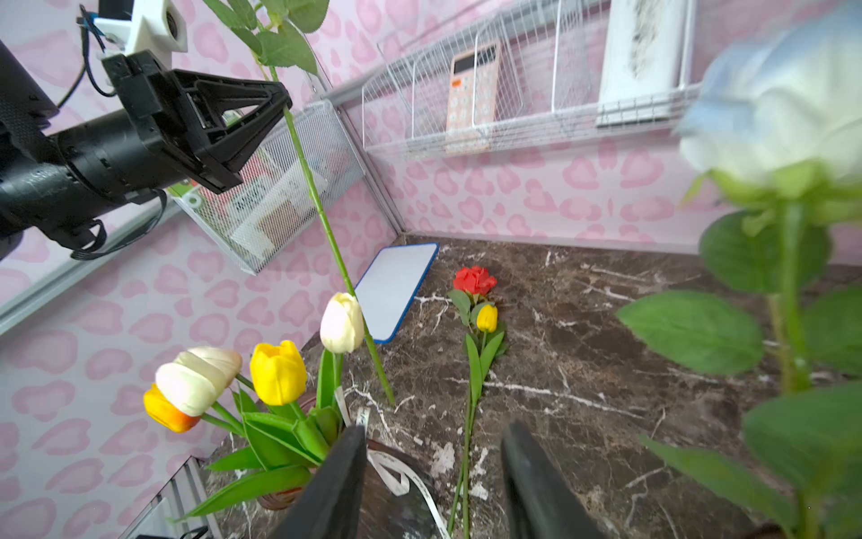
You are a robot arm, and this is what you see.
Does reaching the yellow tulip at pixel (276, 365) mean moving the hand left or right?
left
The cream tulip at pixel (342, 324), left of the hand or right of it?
left
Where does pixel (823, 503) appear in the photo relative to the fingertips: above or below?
below
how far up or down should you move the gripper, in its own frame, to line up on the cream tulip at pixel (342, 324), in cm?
down 5.5
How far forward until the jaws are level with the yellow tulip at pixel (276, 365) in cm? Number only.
8.9
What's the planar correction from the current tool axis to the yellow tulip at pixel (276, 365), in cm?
left 10.1 / down 5.4
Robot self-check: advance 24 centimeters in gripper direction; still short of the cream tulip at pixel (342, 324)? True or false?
false
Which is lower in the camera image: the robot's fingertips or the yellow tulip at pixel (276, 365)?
the robot's fingertips
